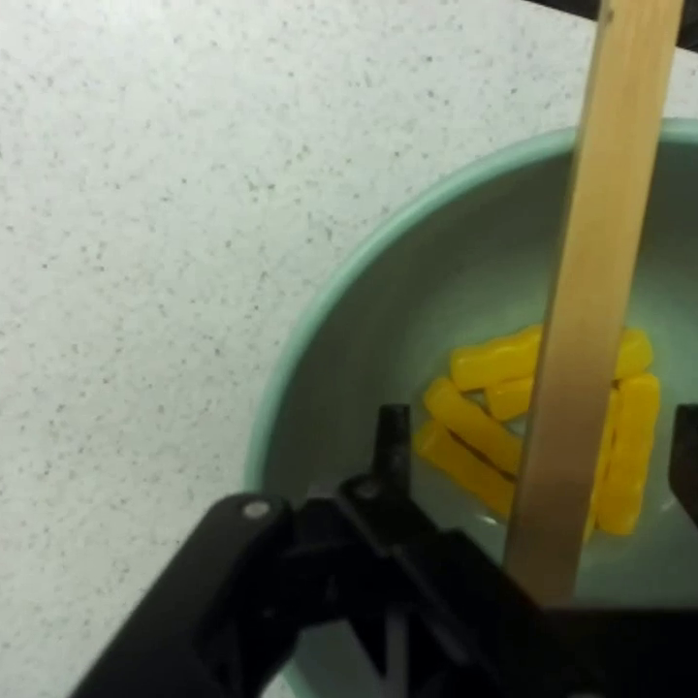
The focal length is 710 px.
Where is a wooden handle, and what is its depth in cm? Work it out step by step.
Location: (579, 374)
Endpoints: (553, 291), (627, 305)
Apparent span = sqrt((627 - 553)**2 + (305 - 291)**2) = 75 px
Physical span ~ 1.4 cm
Distance from the camera = focal length * physical span / apparent span = 710 * 1.4 / 75 = 13.3 cm
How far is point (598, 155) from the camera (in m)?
0.128
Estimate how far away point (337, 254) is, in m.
0.222
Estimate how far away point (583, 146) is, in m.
0.128
